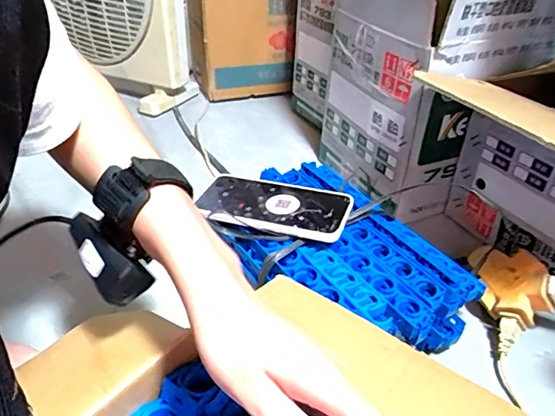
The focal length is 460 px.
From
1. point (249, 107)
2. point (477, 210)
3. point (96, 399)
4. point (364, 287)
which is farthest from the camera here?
point (249, 107)

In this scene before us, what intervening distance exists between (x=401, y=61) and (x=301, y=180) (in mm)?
177

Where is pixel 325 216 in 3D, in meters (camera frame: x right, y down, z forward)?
(0.049, 0.008, 0.466)

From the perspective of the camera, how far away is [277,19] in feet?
2.98

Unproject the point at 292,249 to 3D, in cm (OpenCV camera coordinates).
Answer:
(1.4, 4.1, 45.0)

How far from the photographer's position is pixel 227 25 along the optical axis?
0.87 meters

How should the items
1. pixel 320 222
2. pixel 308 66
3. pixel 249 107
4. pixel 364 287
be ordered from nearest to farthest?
pixel 364 287 → pixel 320 222 → pixel 308 66 → pixel 249 107

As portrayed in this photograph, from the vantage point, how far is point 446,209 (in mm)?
648

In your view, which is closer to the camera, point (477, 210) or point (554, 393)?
point (554, 393)

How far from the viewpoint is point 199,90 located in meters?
0.97

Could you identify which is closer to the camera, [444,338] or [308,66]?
[444,338]

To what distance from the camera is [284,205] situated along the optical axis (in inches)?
19.18

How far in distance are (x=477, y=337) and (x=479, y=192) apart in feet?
0.64

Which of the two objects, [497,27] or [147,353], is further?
[497,27]

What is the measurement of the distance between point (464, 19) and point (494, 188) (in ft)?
0.66

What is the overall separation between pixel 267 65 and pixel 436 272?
65.6 cm

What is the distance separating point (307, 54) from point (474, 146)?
372 mm

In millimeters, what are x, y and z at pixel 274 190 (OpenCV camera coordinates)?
(-3, -19, 508)

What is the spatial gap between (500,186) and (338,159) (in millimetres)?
238

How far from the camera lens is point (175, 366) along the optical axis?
33.6 cm

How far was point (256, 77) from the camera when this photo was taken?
0.96 metres

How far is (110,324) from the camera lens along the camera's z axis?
0.36m

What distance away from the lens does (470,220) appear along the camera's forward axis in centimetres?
60.9
